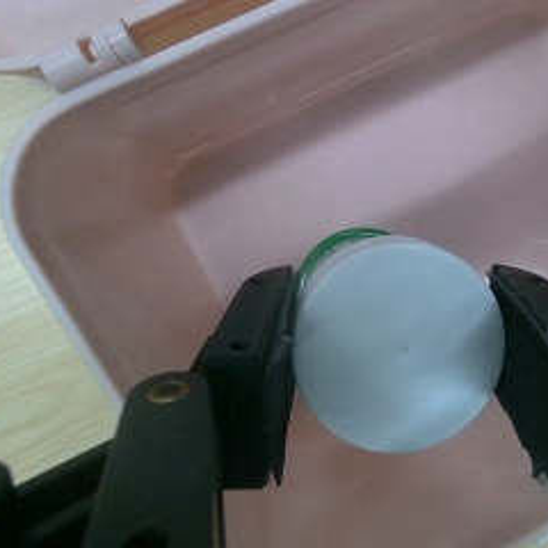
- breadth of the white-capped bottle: 3.9 centimetres
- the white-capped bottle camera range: 9.2 centimetres
